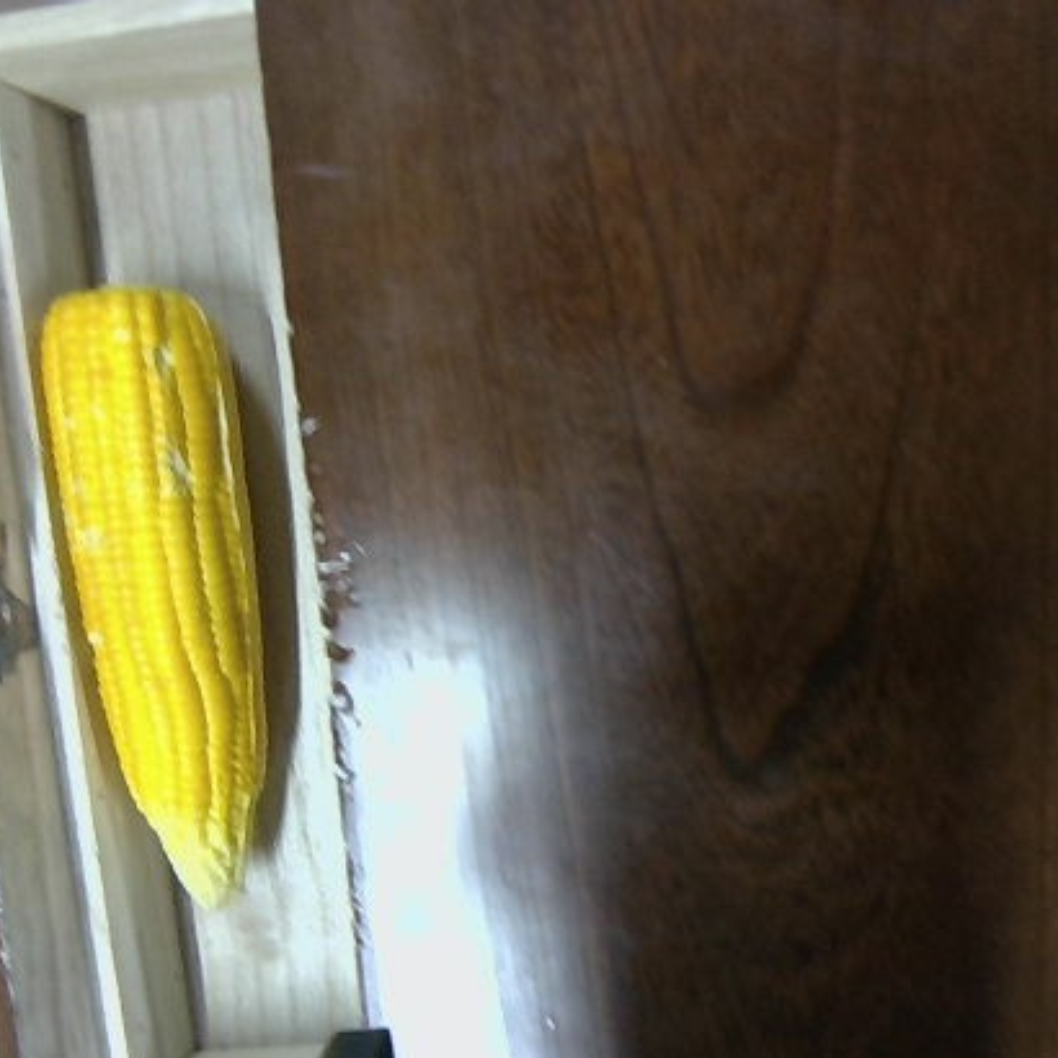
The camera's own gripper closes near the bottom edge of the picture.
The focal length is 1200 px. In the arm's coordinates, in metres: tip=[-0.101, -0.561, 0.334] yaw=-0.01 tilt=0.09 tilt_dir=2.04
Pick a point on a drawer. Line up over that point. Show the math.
Drawer: at (55, 153)
Spot straight below the gripper: (727, 836)
Error right in the image ≈ -0.200 m
Error up in the image ≈ 0.198 m
Image right, in the arm's axes = (cos(yaw), sin(yaw)) = (cos(-0.01), sin(-0.01)) = (1.000, -0.010)
Image up, in the arm's axes = (-sin(yaw), cos(yaw)) = (0.010, 1.000)
Move = error right * image right + error up * image up = -0.200 * (1.000, -0.010) + 0.198 * (0.010, 1.000) = (-0.198, 0.200) m
Goal = tip + move = (-0.101, -0.561) + (-0.198, 0.200) = (-0.299, -0.361) m
Distance to move = sqrt((-0.198)^2 + 0.200^2) = 0.281 m
Already lined up (within 0.02 m)? 0.281 >= 0.02, so no
